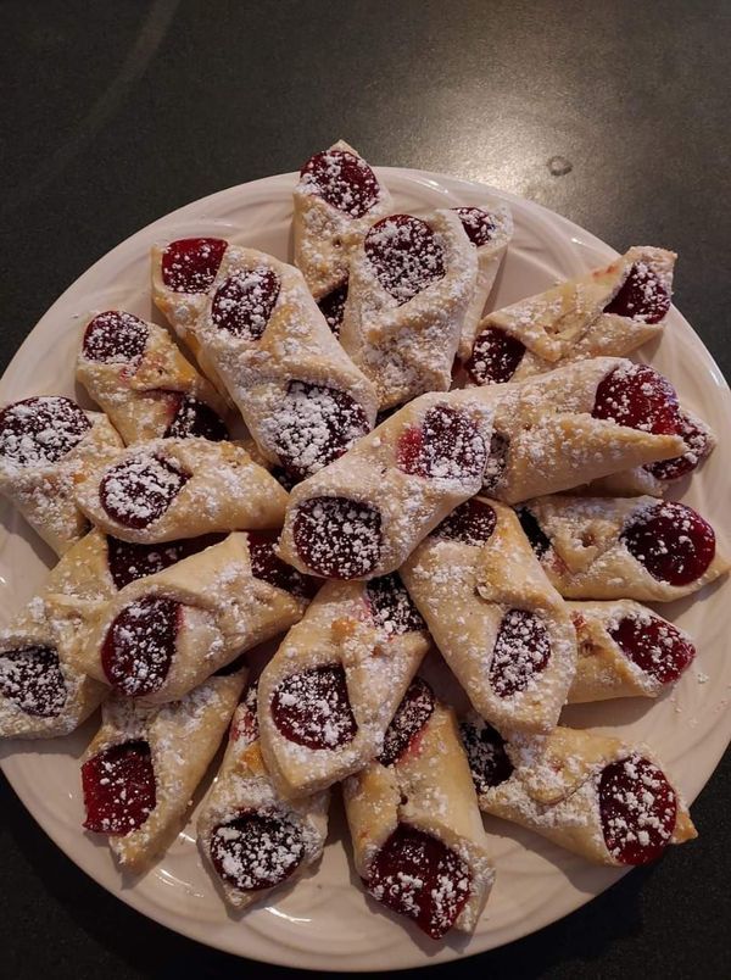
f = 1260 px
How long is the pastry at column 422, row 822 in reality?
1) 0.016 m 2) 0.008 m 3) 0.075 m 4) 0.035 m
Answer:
3) 0.075 m
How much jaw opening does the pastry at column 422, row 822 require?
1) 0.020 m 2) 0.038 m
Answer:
2) 0.038 m
